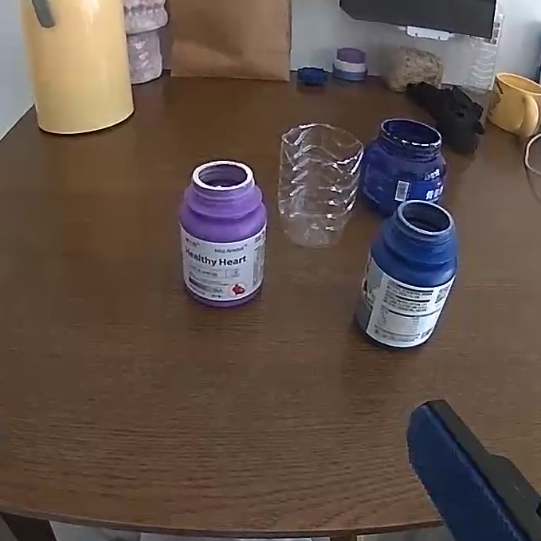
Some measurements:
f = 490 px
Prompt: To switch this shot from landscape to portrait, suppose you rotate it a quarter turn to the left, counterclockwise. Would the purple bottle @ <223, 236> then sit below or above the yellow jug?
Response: Above.

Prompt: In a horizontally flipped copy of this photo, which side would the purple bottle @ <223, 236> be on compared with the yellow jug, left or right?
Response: Left.

